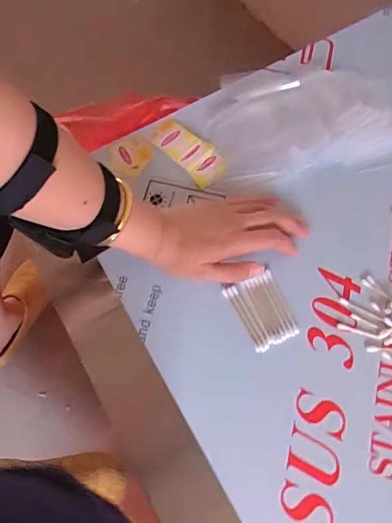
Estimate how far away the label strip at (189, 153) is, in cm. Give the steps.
Opposite edges: (159, 121), (218, 178)
Actual size ≈ 9.7 cm
Size in pixels = √((218 - 159)² + (178 - 121)²) = 82 px
Focal length ≈ 440 px
Depth = focal length · actual size / size in pixels = 440 · 9.7 / 82 = 52.0 cm
